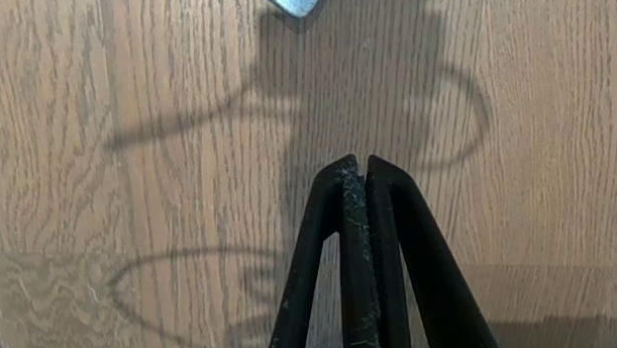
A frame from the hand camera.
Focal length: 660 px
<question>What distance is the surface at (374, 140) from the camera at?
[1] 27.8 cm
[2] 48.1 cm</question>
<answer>[2]</answer>
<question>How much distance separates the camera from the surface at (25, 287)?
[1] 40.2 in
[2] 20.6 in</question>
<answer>[2]</answer>
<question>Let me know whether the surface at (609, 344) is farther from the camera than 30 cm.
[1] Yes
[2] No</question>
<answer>[1]</answer>
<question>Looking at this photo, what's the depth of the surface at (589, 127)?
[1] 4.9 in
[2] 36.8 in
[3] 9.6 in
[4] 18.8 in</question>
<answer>[4]</answer>
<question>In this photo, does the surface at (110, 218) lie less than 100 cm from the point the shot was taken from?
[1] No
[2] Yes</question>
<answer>[2]</answer>
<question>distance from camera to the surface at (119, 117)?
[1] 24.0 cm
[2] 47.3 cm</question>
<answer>[2]</answer>
